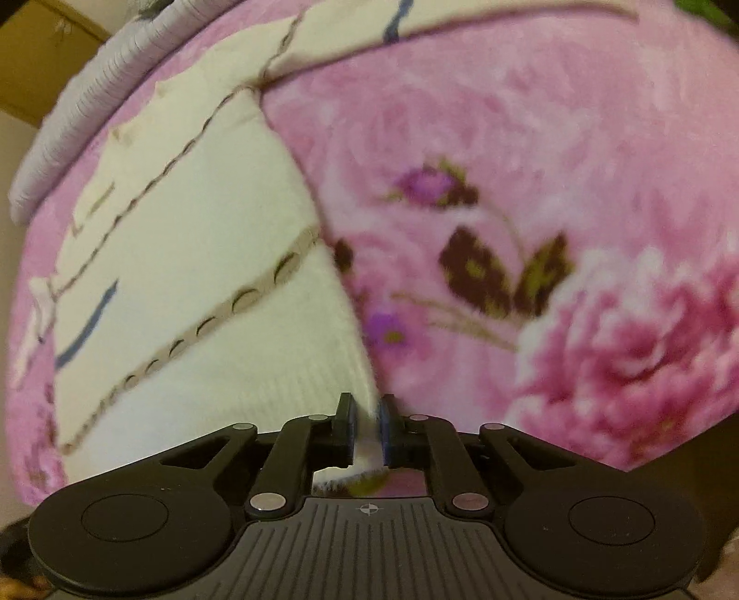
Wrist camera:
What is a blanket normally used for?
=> It is normally used to keep someone warm, especially in bed.
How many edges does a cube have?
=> A cube has twelve edges.
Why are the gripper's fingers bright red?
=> The gripper's fingers aren't red; they are black.
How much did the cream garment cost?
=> Can't tell from the photo.
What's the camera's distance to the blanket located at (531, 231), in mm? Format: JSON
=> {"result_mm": 160}
